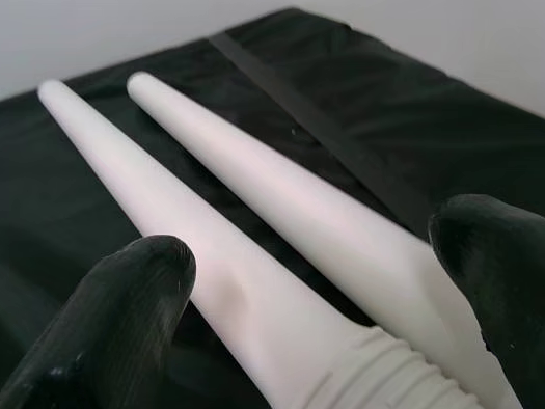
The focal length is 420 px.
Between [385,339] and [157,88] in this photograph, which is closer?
[385,339]

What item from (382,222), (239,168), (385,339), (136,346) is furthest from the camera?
(239,168)

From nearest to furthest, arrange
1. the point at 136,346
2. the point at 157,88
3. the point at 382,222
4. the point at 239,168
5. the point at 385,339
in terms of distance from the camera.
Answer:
the point at 136,346 → the point at 385,339 → the point at 382,222 → the point at 239,168 → the point at 157,88

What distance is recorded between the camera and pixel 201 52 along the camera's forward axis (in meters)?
0.388

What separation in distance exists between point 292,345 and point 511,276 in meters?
0.060

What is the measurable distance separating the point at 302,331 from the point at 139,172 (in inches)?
4.70

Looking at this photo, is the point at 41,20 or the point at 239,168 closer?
the point at 239,168

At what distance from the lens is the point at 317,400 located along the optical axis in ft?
0.317

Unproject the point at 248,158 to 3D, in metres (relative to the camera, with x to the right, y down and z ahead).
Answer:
(-0.011, -0.022, 0.200)

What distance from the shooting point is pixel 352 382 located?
97 millimetres

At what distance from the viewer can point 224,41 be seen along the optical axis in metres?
0.402

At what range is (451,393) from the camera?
0.305ft

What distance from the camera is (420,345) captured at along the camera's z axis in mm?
114

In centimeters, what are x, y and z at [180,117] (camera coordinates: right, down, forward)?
(-5.4, -5.1, 24.4)

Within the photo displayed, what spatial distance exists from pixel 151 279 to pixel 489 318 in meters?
0.063

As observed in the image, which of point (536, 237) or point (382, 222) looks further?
point (382, 222)

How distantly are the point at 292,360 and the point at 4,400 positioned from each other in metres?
0.069

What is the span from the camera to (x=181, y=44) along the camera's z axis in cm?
37.4

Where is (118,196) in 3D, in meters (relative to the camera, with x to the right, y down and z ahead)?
(-0.073, -0.004, 0.200)

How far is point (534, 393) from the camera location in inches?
2.69

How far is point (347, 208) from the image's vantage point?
6.31 inches

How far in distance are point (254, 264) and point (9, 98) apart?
323mm

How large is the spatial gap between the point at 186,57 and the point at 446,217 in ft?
1.111
